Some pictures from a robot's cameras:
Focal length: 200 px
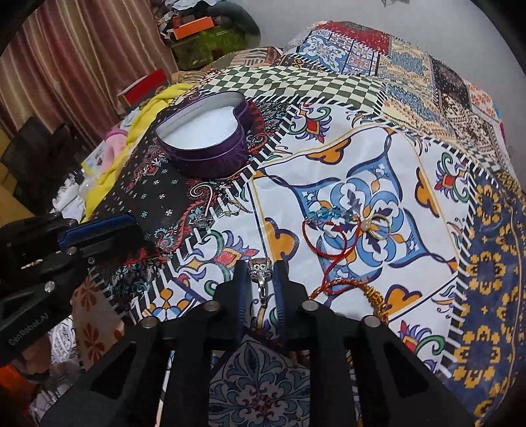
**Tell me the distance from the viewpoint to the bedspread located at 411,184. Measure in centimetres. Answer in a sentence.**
From the viewpoint of this photo, the bedspread located at 411,184 is 12.6cm away.

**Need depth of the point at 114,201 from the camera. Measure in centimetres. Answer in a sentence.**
From where the picture was taken, the point at 114,201 is about 22.5cm away.

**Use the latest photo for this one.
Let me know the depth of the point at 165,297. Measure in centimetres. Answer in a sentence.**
The distance from the camera to the point at 165,297 is 11.9cm.

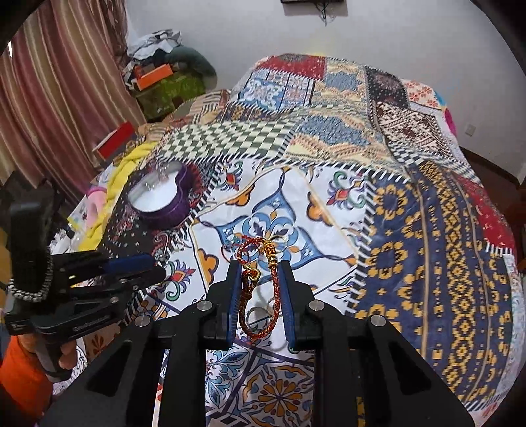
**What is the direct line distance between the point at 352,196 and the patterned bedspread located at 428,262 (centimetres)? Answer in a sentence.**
A straight line from the point at 352,196 to the patterned bedspread located at 428,262 would be 11.0cm long.

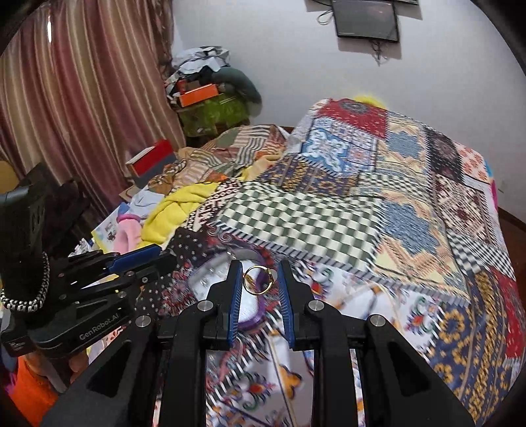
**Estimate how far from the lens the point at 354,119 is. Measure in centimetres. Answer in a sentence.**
From where the picture was taken, the point at 354,119 is about 54.2cm away.

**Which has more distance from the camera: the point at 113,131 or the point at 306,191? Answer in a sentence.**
Depth comparison of the point at 306,191 and the point at 113,131: the farther is the point at 113,131.

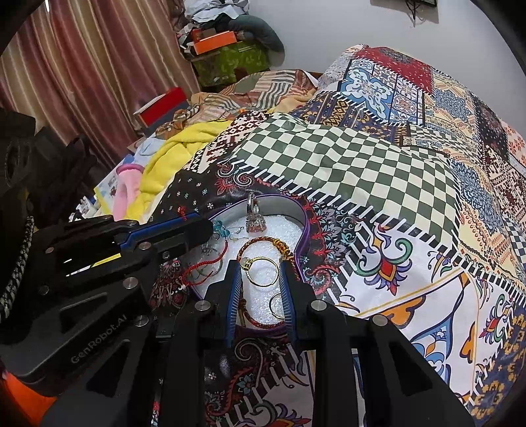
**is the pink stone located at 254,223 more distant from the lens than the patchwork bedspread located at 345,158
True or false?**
False.

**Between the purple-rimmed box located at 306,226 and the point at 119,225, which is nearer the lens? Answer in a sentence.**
Of the point at 119,225 and the purple-rimmed box located at 306,226, nearest the camera position is the point at 119,225.

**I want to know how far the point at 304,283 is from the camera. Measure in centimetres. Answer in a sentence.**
Judging by eye, the point at 304,283 is 9.5cm from the camera.

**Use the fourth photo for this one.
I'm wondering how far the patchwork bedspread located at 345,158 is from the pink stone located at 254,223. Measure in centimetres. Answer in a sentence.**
The vector from the pink stone located at 254,223 to the patchwork bedspread located at 345,158 has a length of 11.7cm.

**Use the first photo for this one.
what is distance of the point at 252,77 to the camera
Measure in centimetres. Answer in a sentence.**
The picture puts the point at 252,77 at a depth of 24.1cm.

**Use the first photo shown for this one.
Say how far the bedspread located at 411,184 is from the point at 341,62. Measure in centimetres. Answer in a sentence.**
In the real scene, the bedspread located at 411,184 and the point at 341,62 are separated by 45.5cm, point to point.

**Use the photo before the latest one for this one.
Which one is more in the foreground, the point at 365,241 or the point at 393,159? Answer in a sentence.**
In the comparison between the point at 365,241 and the point at 393,159, the closer to the camera is the point at 365,241.

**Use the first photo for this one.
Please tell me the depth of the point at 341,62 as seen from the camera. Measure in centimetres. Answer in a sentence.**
The distance between the lens and the point at 341,62 is 37.2cm.

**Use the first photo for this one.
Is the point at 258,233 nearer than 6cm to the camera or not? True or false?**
False.

